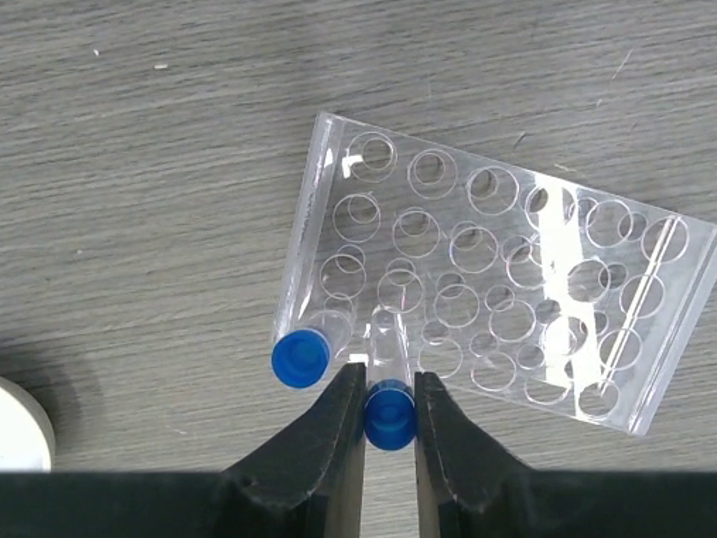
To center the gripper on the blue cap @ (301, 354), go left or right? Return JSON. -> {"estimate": "left"}
